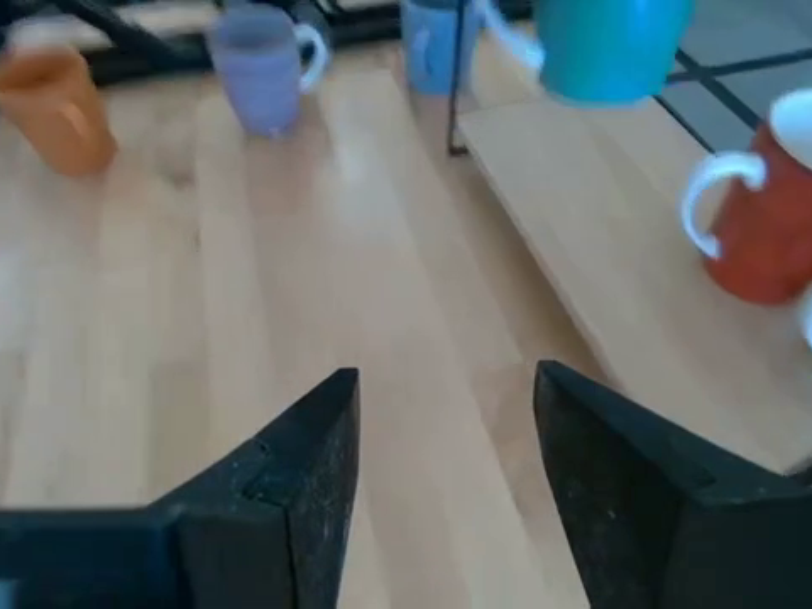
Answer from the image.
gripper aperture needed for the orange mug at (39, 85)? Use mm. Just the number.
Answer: 77
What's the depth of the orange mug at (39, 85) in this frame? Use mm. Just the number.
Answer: 525
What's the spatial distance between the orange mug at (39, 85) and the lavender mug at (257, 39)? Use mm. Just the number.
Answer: 213
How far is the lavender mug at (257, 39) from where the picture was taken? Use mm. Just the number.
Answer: 545
